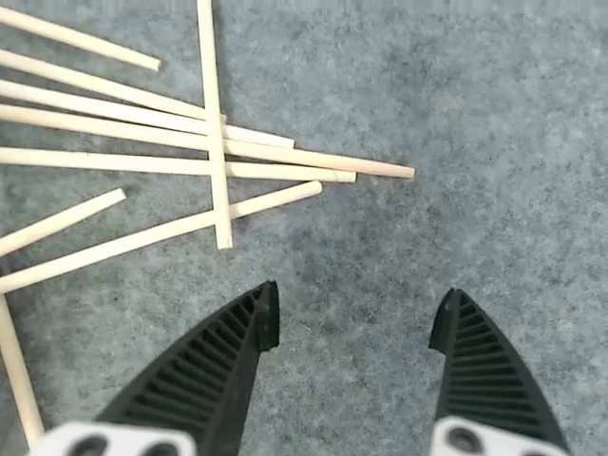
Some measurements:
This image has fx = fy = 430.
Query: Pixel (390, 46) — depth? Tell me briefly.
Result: The camera is 189 mm from pixel (390, 46).
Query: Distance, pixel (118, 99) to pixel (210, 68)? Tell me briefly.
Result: Straight line: 38 mm.
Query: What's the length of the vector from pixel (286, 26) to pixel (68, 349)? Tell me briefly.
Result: I get 155 mm.
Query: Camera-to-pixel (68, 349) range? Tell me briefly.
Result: 158 mm or so.
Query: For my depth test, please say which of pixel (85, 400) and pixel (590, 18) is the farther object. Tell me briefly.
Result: Pixel (590, 18) is more distant.
